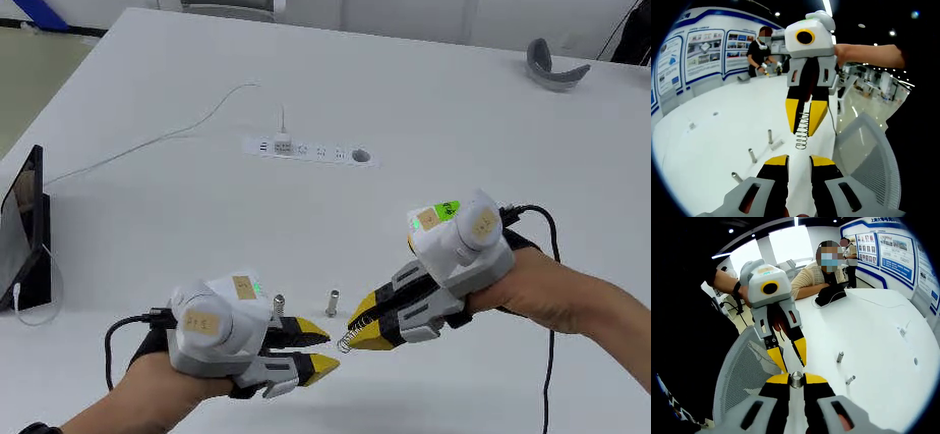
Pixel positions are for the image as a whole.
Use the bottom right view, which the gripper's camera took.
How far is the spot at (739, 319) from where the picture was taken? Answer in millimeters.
2382
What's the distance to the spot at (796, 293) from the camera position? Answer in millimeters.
592
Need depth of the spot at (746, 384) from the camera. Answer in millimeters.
225
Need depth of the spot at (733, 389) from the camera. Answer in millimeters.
183
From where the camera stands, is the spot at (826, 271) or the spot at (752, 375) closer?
spot at (752, 375)
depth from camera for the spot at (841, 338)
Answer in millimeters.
348
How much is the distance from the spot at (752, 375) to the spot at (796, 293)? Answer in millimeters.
529
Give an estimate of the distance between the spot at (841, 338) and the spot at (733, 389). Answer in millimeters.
414
